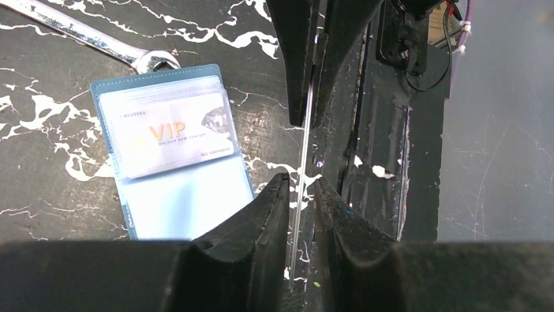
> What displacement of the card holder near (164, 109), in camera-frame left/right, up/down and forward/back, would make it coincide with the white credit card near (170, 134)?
Right: 0.5 centimetres, down: 2.0 centimetres and forward: 0.1 centimetres
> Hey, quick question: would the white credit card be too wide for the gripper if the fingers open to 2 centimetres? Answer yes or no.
Yes
